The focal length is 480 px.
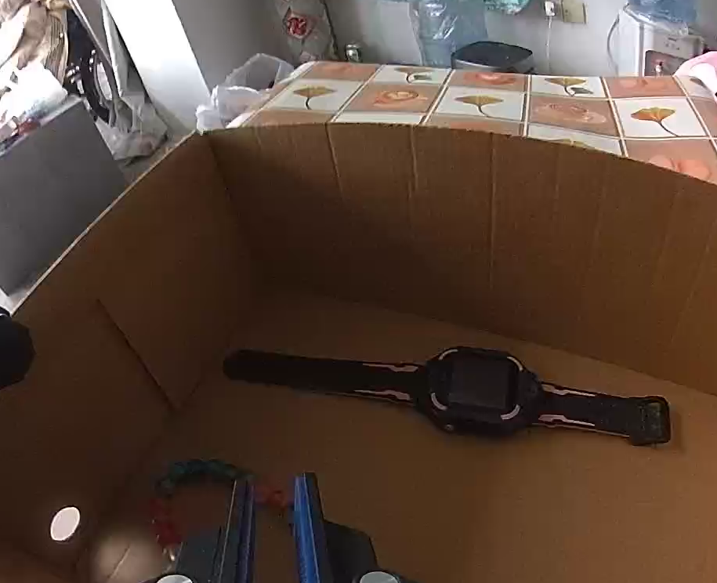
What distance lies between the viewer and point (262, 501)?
203mm

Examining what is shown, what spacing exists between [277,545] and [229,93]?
154.3 centimetres

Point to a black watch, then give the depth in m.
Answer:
(464, 392), 0.217 m

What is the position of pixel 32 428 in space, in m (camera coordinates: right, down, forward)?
(-0.130, 0.052, 0.157)

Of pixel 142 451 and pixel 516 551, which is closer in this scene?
pixel 516 551

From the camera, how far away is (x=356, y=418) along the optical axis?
0.232m

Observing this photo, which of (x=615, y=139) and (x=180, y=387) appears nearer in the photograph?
(x=180, y=387)

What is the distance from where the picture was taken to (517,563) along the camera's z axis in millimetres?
170

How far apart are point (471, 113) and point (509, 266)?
1.003 ft

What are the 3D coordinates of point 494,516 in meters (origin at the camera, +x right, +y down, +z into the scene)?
(0.062, 0.093, 0.187)

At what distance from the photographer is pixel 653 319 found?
0.208 m

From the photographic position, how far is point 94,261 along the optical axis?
184 millimetres

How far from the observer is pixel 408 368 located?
0.784 ft

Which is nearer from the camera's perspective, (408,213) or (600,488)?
(600,488)

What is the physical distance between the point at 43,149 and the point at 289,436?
4.565 ft

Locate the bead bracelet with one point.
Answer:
[197, 487]

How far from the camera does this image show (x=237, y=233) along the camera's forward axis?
272mm

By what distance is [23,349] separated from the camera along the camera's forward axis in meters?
0.102

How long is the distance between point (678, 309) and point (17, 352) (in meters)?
0.262
